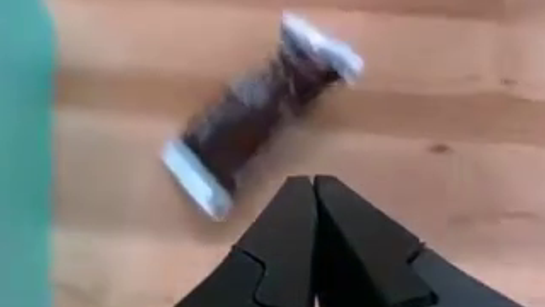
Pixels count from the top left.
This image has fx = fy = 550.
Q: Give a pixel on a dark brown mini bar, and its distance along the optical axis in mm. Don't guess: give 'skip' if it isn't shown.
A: (259, 115), 195 mm
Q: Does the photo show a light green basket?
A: yep
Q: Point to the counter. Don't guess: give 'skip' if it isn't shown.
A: (528, 140)
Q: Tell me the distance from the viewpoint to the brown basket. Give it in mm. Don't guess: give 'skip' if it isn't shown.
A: skip
